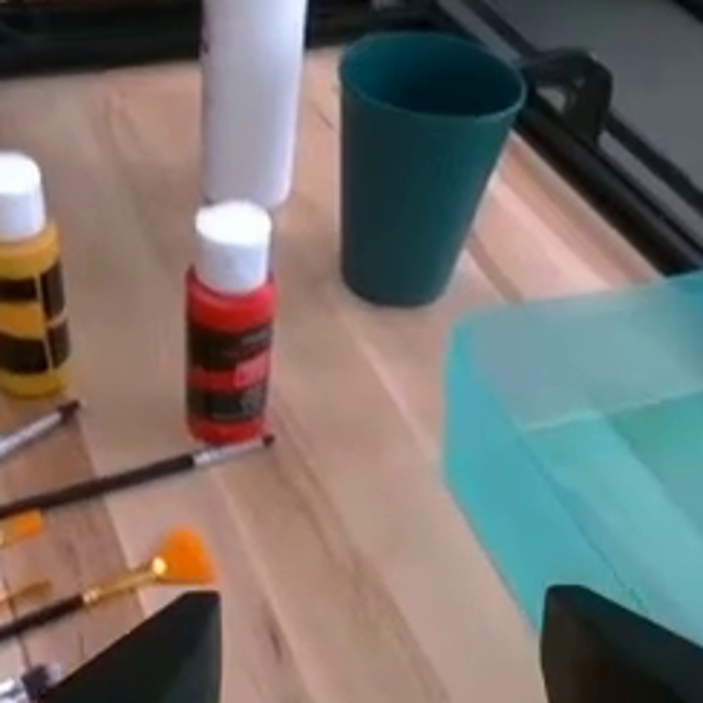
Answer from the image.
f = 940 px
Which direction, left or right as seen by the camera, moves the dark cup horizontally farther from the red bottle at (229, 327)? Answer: right
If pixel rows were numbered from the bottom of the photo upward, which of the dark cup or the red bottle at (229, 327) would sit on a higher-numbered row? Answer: the dark cup
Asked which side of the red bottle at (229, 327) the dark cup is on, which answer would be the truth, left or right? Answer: right
